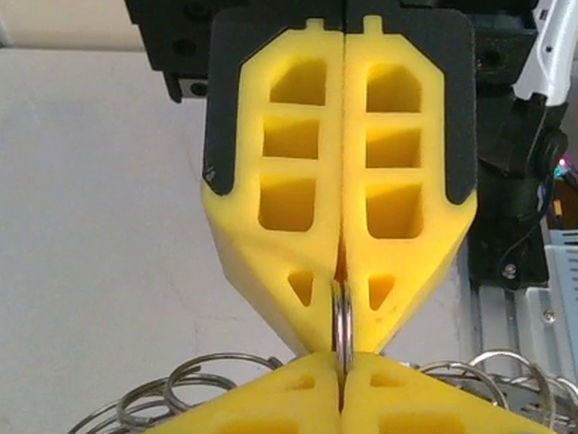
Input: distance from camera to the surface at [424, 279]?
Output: about 9.9 centimeters
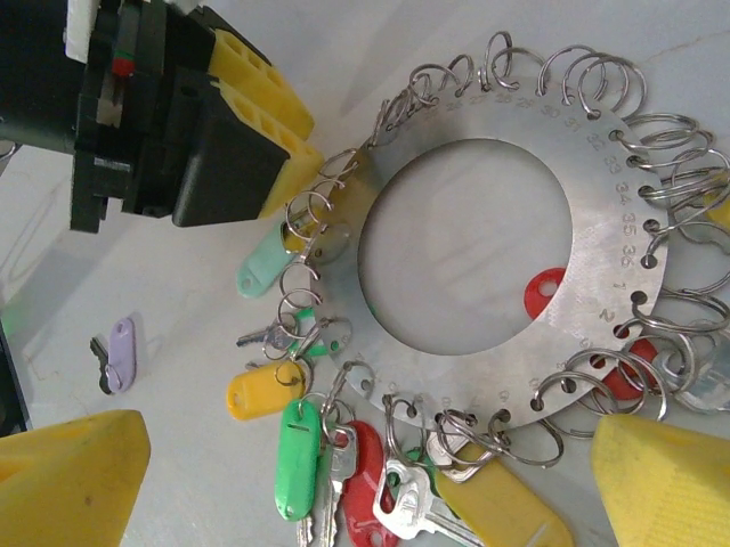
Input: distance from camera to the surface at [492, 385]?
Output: about 15.7 centimeters
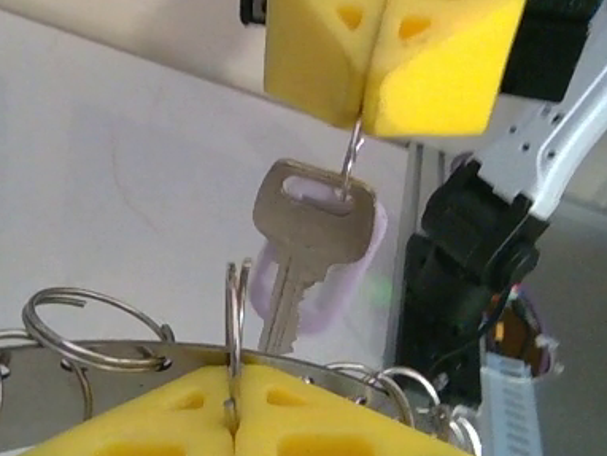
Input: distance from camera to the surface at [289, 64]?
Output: about 12.6 centimeters
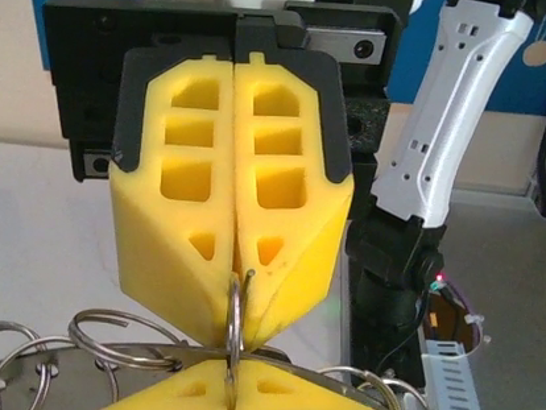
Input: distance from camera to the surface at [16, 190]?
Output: about 74.1 centimeters
